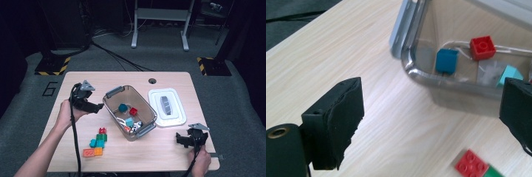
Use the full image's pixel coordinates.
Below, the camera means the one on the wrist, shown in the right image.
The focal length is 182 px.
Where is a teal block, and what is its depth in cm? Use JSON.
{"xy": [447, 62], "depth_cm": 29.4}
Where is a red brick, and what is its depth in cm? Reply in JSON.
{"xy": [483, 48], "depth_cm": 30.4}
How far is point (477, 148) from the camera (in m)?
0.25
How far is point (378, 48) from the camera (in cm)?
34.8
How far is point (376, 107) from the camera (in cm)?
29.9
